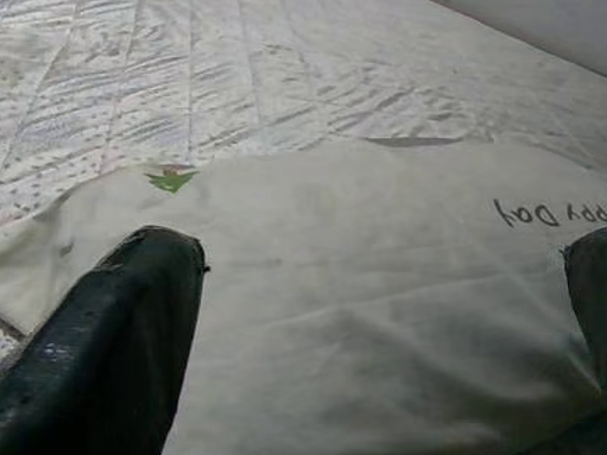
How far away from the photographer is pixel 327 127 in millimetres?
824

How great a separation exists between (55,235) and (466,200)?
0.348 meters

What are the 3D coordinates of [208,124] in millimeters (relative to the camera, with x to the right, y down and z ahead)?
(-125, -137, 769)

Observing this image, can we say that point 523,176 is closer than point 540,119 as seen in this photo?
Yes

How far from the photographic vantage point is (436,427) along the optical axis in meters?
0.336

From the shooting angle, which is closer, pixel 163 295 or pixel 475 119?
pixel 163 295

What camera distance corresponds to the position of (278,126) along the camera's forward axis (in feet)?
2.628

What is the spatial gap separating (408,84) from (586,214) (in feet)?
1.949

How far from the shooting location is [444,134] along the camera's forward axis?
0.881 meters

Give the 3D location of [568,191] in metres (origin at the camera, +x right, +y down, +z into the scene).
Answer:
(0.231, -0.031, 0.480)

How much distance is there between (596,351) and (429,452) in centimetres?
26.3

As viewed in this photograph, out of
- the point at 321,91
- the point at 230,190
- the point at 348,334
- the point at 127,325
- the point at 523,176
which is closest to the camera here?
the point at 127,325

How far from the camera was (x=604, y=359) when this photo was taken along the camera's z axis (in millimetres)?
90

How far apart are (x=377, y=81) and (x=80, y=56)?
1.538ft

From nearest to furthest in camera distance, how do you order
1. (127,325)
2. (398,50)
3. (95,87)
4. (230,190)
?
(127,325), (230,190), (95,87), (398,50)

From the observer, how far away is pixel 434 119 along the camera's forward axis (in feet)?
2.994

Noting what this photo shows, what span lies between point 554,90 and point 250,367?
40.22 inches

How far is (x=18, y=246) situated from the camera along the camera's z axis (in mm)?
502

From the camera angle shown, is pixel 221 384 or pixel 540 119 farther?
pixel 540 119

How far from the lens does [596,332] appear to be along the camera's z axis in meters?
0.093

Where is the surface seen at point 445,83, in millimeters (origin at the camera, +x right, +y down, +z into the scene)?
(265, -268, 1037)

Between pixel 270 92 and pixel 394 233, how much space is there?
0.531 metres

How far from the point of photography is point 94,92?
0.778 meters
